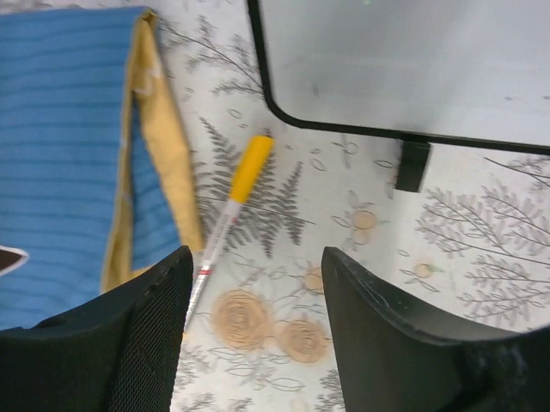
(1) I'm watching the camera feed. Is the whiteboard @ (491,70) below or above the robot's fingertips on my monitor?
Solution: above
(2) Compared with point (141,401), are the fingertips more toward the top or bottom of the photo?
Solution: top
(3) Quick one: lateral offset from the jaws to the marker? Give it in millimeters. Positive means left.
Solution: 2
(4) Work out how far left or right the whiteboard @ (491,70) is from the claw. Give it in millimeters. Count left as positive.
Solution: -90
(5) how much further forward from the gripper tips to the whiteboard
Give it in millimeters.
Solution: 51
